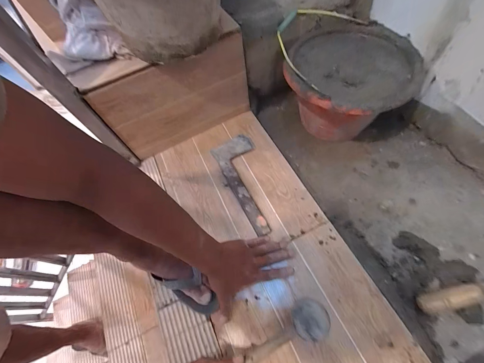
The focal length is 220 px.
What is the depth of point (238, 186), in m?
0.562
